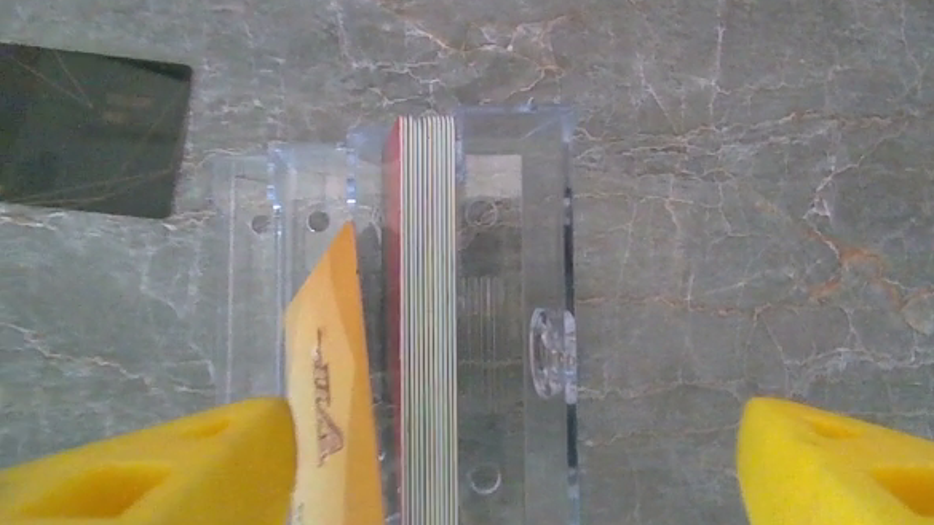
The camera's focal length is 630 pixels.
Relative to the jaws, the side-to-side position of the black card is 5.7 inches left.
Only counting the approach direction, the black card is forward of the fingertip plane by 5.1 inches.
